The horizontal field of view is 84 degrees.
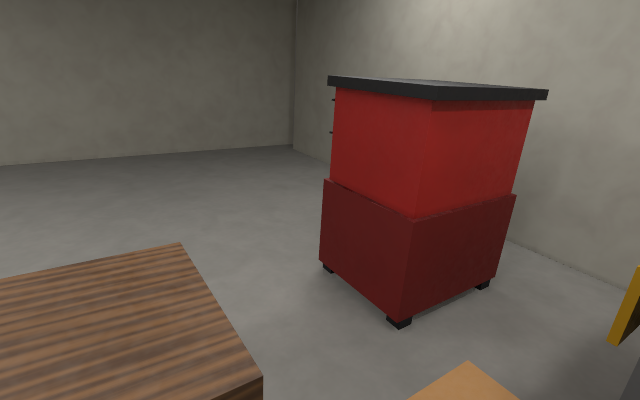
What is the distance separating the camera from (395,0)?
14.570ft

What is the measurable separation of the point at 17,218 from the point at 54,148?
2.230m

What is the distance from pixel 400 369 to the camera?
6.642 ft

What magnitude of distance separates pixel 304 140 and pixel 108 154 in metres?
3.260

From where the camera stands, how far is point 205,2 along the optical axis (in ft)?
18.975

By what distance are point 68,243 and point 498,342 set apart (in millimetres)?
3471

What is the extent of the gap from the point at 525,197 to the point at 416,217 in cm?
202.2

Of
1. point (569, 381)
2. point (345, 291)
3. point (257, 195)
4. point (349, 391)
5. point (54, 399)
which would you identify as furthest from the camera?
point (257, 195)

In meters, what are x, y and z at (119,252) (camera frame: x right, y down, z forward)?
(-1.696, 0.444, 3.031)

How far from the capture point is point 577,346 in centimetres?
228.6

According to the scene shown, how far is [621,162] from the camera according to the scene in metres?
2.828

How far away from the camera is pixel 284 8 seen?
653.0cm

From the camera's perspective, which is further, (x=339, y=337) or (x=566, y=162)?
(x=566, y=162)

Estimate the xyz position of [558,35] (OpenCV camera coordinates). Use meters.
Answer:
(2.032, -1.402, 3.054)

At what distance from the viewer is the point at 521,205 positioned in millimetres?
3531

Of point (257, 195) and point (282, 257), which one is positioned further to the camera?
point (257, 195)

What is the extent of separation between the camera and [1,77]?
473.1 cm

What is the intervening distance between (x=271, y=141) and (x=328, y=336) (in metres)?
5.515

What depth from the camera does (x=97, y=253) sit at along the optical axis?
299.5 cm

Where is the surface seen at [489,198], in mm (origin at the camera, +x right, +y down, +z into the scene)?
(1169, -10, 2471)

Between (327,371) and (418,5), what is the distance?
4.044m

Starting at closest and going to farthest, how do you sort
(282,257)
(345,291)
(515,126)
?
(515,126) < (345,291) < (282,257)

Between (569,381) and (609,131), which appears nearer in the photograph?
(569,381)
